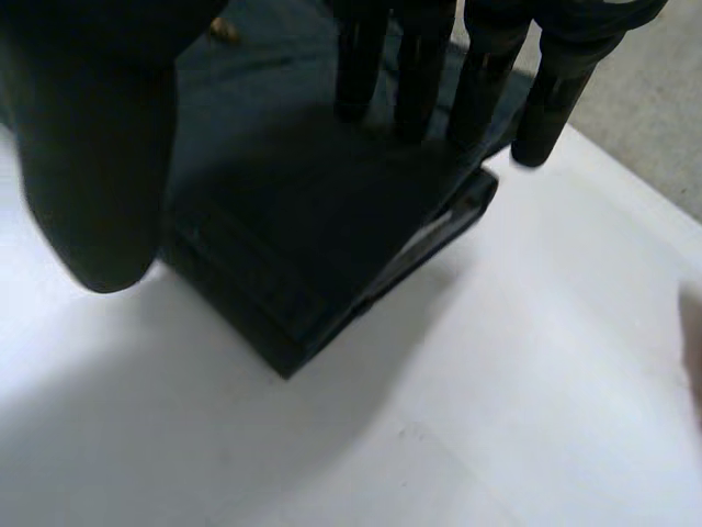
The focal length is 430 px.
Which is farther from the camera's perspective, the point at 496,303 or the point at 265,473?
the point at 496,303

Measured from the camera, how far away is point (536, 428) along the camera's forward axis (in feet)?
0.558

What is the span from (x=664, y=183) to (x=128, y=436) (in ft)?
2.071

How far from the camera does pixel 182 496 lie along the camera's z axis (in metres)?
0.105

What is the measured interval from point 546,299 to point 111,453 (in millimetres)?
213

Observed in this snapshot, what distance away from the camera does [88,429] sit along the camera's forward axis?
10.6 cm

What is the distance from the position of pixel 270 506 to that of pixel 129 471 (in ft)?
0.118

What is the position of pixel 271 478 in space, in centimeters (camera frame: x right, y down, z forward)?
(-2.1, 5.9, 11.7)

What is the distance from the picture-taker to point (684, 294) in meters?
0.329

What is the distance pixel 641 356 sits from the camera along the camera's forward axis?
23.9cm

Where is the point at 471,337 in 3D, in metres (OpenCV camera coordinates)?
(0.054, 0.034, 0.188)

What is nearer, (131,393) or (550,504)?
(131,393)

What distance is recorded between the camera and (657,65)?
494mm

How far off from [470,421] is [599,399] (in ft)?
0.271

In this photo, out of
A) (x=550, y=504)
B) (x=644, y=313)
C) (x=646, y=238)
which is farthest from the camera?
(x=646, y=238)

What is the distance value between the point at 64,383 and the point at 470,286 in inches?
6.65

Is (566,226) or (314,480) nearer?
(314,480)

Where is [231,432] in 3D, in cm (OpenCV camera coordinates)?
(-3.2, 4.8, 12.0)

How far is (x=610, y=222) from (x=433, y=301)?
0.849ft

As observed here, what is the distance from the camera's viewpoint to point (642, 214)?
0.429 meters

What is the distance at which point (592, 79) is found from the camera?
53.4 centimetres

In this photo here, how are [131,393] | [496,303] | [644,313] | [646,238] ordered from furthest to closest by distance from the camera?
[646,238], [644,313], [496,303], [131,393]

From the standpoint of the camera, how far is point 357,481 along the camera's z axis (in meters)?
0.126
